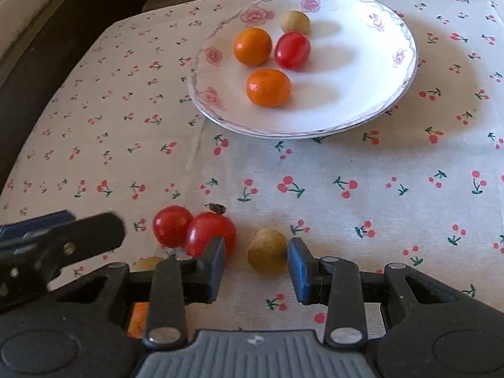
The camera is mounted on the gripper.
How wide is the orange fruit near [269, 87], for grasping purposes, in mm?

33 millimetres

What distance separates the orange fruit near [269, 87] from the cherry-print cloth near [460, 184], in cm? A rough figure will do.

15 centimetres

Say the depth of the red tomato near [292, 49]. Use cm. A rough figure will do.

23 centimetres

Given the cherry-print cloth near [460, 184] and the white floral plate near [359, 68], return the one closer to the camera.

the cherry-print cloth

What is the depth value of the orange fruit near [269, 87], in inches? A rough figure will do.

9 inches

